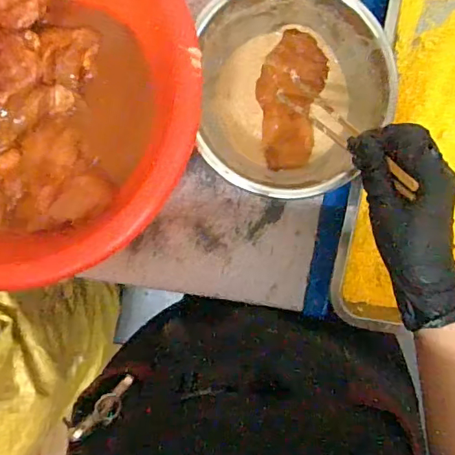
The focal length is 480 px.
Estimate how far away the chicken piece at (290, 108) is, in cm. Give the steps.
Edges: (302, 30), (273, 170)
Real span ≈ 15.3 cm
Apparent span = √((302 - 273)² + (170 - 30)²) = 143 px
Depth = focal length · real span / apparent span = 480 · 15.3 / 143 = 51.4 cm
